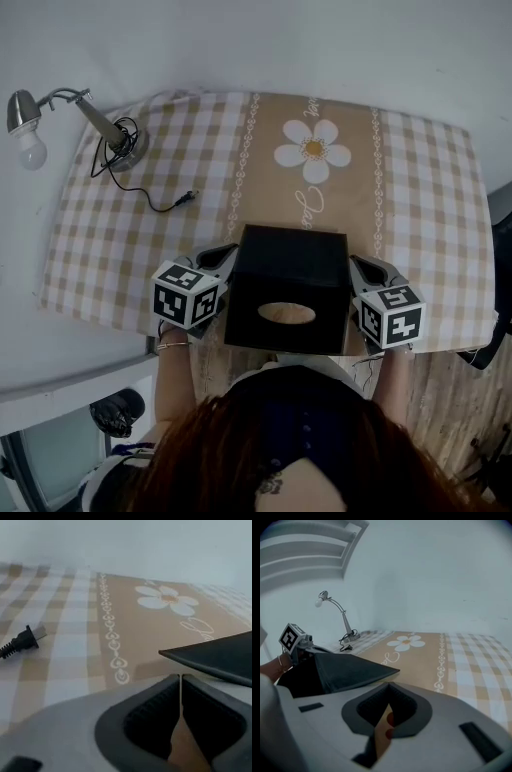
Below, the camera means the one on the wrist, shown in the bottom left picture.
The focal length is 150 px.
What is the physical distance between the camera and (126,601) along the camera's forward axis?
312 mm

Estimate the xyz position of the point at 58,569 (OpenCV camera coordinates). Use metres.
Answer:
(-0.203, -0.198, 0.386)

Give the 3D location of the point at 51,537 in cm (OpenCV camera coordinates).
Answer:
(-23.0, -27.3, 34.0)

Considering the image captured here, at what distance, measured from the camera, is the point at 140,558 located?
42.2cm

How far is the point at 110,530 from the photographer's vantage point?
0.35m

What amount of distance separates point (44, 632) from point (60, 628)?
0.03 m

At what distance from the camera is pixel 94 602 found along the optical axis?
0.959 feet

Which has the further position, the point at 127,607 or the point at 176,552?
the point at 176,552

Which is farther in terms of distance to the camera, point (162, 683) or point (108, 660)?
point (108, 660)

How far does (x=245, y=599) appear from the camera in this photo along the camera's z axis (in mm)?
441

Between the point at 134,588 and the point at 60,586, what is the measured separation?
0.18 m

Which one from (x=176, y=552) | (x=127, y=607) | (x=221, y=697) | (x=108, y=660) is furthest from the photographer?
(x=176, y=552)

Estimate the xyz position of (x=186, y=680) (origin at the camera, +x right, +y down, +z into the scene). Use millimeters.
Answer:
(40, 26, 98)

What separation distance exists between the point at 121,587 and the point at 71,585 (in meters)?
0.12

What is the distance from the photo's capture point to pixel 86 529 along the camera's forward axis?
13.42 inches

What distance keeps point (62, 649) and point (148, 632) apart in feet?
0.41

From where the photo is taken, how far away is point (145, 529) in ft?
1.18

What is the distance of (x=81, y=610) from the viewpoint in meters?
0.27

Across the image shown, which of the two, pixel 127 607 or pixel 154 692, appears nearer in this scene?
pixel 154 692

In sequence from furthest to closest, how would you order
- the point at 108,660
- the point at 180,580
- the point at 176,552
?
1. the point at 180,580
2. the point at 176,552
3. the point at 108,660

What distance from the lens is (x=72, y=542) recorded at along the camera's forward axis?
359mm

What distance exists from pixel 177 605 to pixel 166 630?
122mm

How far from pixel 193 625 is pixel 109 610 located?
16.2cm
